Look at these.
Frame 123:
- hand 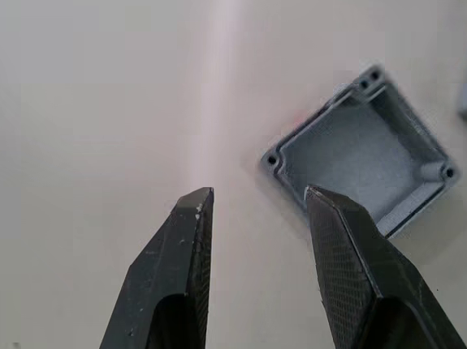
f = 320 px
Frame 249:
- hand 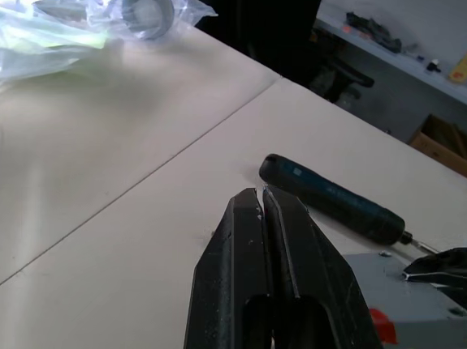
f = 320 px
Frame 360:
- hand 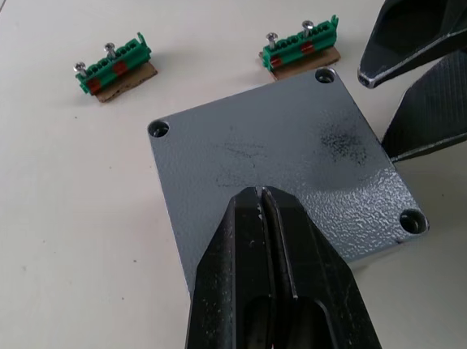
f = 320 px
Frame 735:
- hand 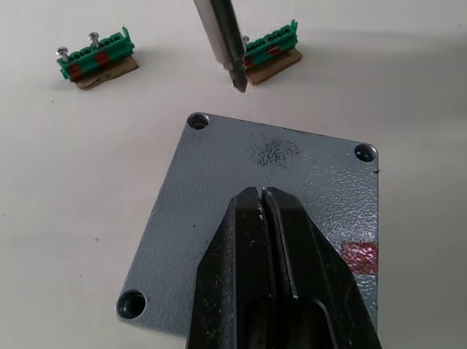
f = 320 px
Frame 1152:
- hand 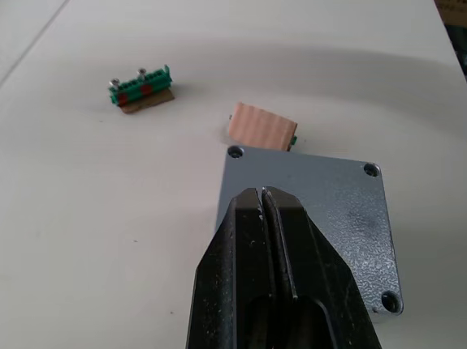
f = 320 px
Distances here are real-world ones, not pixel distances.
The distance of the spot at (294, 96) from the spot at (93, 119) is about 157 mm.
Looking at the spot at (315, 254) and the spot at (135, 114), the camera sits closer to the spot at (315, 254).
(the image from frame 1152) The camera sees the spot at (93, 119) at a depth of 235 mm.
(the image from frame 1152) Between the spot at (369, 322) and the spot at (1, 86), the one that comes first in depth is the spot at (369, 322).
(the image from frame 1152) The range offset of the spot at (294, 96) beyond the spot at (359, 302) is 201 mm.
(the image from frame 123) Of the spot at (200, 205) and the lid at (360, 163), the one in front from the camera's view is the spot at (200, 205).
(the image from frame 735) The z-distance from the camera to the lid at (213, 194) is 105 mm.
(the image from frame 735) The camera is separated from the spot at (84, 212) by 162 mm.
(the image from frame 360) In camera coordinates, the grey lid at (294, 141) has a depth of 113 mm.
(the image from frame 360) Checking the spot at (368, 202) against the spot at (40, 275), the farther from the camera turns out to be the spot at (40, 275).
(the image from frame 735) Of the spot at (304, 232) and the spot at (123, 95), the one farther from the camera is the spot at (123, 95).
